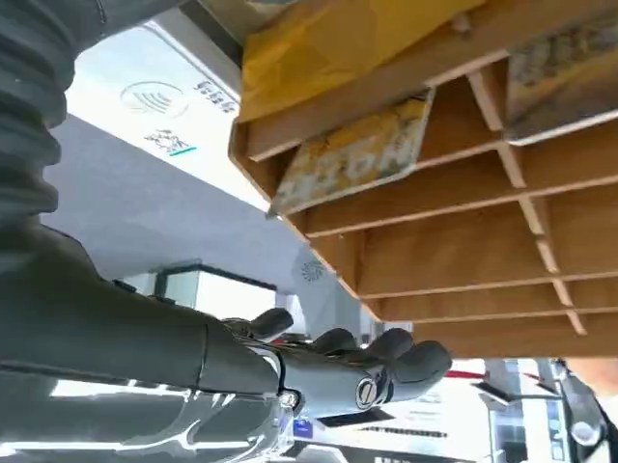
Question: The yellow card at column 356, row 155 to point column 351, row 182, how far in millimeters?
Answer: I get 13mm.

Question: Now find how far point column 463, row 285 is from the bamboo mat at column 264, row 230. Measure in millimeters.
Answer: This image doesn't seem to have a bamboo mat in it.

